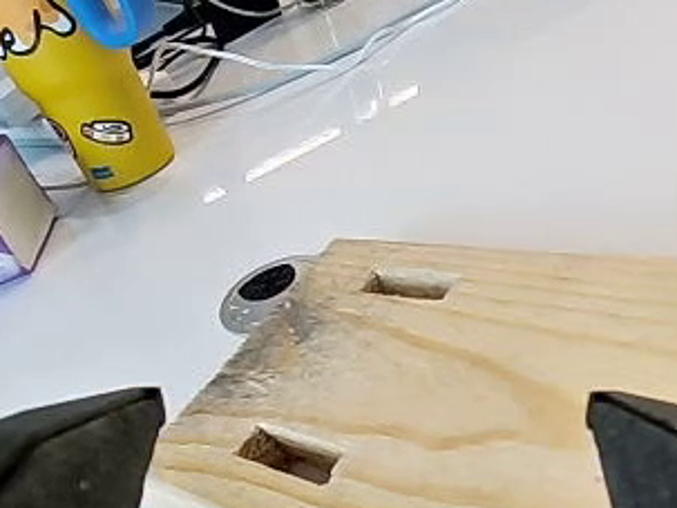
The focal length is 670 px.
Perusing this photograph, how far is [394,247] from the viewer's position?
271mm

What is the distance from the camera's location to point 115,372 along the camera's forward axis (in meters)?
0.307

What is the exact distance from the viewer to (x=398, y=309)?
236 mm

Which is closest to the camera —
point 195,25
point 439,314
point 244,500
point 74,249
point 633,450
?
point 633,450

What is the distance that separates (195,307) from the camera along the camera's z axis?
333mm

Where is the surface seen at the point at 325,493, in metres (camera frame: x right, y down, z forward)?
(-0.004, 0.065, 0.177)

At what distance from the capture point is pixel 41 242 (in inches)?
18.32

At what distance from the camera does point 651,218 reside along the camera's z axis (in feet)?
0.889

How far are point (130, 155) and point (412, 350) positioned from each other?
13.54 inches

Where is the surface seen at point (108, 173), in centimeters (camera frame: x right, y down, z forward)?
(-16.2, -5.4, 50.1)

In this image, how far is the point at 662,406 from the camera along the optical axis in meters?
0.082

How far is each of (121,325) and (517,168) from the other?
211 millimetres

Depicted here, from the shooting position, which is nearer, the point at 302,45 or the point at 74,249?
the point at 74,249

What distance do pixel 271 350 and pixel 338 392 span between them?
0.039 metres

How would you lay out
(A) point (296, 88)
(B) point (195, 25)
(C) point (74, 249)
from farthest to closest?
1. (B) point (195, 25)
2. (A) point (296, 88)
3. (C) point (74, 249)

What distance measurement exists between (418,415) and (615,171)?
0.174 m

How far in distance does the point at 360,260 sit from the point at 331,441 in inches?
3.72

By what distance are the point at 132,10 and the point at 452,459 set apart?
357mm

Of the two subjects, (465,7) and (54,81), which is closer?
(54,81)

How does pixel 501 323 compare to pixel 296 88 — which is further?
pixel 296 88

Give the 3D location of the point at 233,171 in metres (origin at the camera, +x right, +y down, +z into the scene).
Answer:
(-0.069, -0.052, 0.462)

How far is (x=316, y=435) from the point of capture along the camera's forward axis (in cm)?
19.7

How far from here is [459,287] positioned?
235 mm
